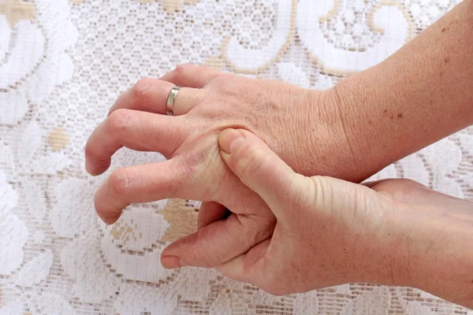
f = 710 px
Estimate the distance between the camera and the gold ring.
Around 17.8 in
